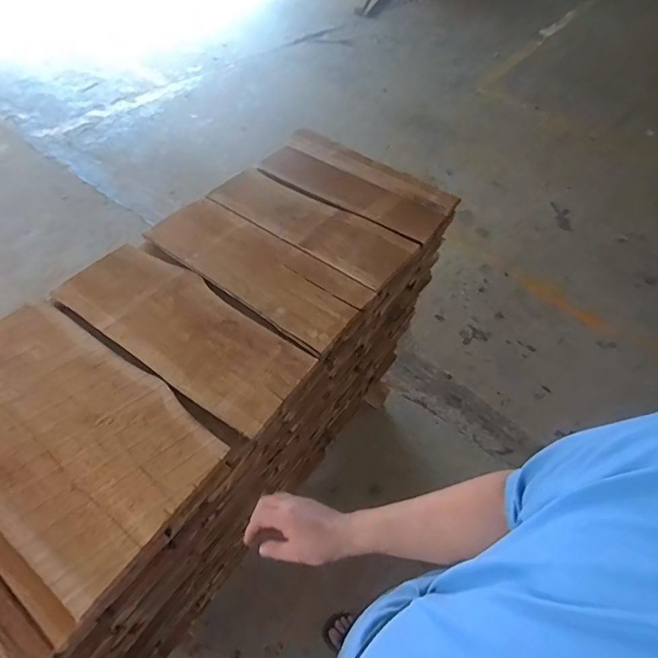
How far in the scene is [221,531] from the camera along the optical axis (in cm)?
93.2

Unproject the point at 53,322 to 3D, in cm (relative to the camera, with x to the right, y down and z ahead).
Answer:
(-53.4, -1.2, 83.4)

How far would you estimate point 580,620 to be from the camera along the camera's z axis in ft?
0.766

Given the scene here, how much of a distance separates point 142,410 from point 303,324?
33.7cm

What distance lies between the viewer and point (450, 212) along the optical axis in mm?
1150

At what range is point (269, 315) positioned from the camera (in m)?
0.885

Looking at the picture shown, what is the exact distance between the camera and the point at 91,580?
567mm

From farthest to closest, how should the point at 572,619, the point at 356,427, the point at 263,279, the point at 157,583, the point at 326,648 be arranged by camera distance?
1. the point at 356,427
2. the point at 326,648
3. the point at 263,279
4. the point at 157,583
5. the point at 572,619

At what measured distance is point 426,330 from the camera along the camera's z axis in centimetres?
203.0

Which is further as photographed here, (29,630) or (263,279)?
(263,279)

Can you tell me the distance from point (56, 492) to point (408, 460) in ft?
4.136

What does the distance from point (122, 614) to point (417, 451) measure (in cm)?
122.4

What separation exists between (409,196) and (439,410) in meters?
0.995

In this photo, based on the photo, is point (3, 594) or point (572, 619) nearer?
point (572, 619)

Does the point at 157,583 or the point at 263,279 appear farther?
the point at 263,279

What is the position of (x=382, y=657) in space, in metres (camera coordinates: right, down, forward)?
(0.046, 0.285, 0.373)

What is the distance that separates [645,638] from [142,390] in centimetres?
72.3

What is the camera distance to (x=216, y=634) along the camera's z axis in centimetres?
128.5

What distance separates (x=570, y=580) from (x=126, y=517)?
58.2cm

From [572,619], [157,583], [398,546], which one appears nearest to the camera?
[572,619]

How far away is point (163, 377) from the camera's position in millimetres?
775

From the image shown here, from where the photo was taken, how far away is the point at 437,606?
355mm

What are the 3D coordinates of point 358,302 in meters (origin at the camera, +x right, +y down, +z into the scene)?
(0.065, -0.057, 0.929)
